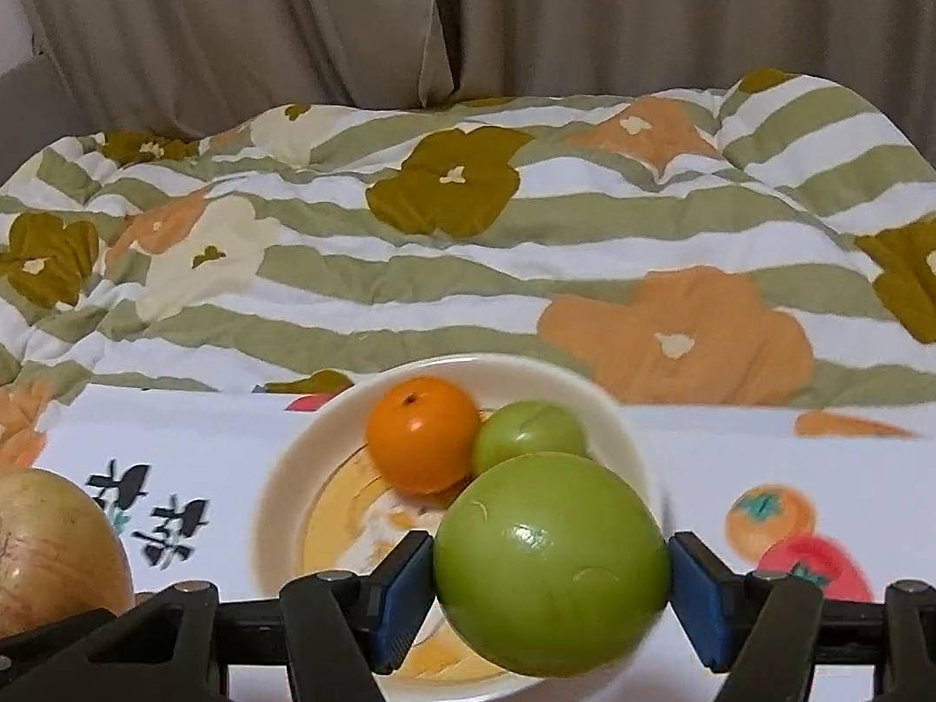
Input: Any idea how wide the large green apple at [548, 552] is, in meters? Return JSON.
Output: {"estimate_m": 0.047}
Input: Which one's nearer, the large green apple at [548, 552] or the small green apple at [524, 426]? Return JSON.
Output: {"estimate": "large green apple"}
